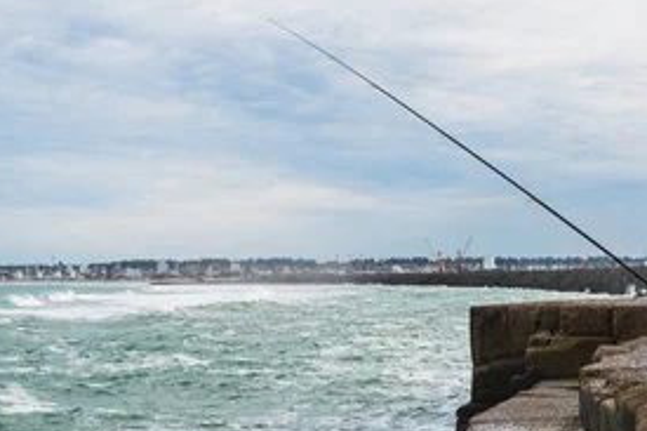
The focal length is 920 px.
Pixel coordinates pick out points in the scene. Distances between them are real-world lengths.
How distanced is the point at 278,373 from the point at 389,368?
7.70 ft

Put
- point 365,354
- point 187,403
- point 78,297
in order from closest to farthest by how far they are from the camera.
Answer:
point 187,403, point 365,354, point 78,297

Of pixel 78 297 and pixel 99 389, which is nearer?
pixel 99 389

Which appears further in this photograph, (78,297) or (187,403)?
(78,297)

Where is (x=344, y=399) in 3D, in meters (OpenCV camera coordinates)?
(0.33, 2.99, 14.88)

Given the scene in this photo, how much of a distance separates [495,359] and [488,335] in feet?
1.01

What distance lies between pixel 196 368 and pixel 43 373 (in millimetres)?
3313

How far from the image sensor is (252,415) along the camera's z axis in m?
13.4

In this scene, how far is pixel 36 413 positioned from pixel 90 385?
3.26 m

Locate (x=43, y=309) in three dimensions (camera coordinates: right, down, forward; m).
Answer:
(-15.23, 5.13, 49.02)

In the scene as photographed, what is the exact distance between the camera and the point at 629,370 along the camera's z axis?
279 inches

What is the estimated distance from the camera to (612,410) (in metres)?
5.97

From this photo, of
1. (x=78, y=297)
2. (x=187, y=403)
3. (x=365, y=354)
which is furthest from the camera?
(x=78, y=297)

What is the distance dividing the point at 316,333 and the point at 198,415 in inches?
654

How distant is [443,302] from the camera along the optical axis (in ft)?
187

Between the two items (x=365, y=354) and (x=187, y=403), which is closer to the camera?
(x=187, y=403)

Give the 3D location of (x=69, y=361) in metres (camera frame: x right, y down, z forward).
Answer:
(-6.21, 3.57, 22.01)

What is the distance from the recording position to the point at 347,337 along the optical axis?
27.8m

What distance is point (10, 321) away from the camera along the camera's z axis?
38014 millimetres

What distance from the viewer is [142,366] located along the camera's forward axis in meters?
20.6

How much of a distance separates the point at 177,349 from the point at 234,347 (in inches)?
61.5

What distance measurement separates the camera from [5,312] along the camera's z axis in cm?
4660

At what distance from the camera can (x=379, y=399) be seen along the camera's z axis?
14.9 m
